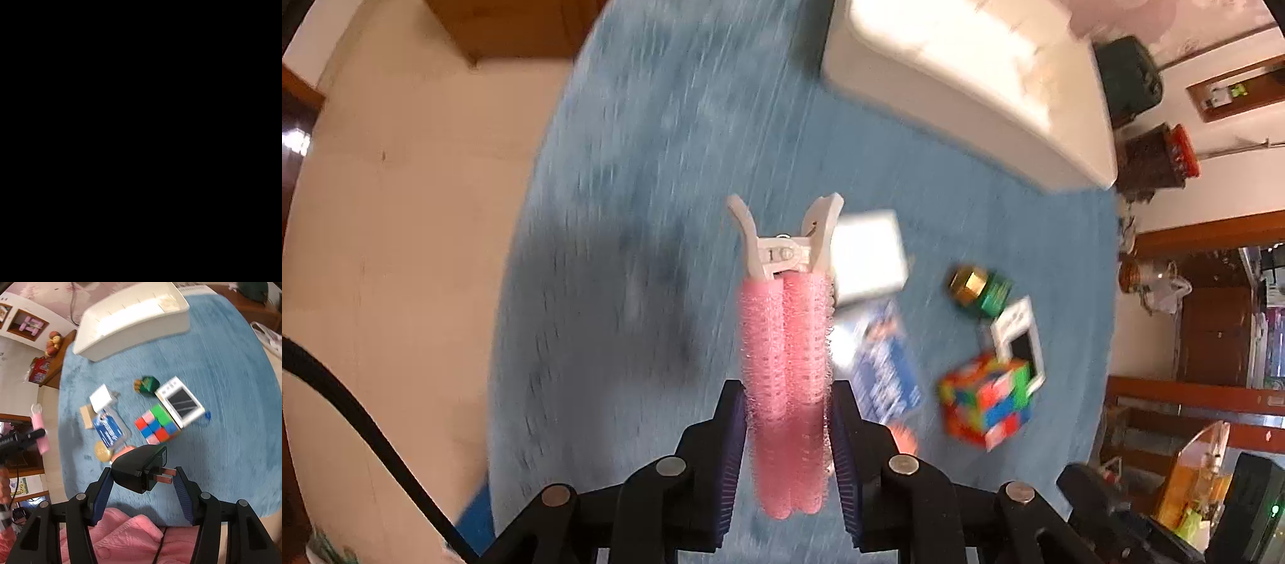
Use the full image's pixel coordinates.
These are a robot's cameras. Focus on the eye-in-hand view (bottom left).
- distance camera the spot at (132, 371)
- 306 millimetres
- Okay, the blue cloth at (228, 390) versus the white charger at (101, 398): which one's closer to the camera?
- the blue cloth
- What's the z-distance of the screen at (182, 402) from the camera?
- 232 millimetres
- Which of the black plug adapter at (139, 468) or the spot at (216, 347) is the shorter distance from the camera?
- the black plug adapter at (139, 468)
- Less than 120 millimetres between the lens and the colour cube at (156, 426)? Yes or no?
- no
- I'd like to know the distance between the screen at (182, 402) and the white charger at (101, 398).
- 179 millimetres
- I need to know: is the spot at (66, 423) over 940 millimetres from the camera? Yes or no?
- no
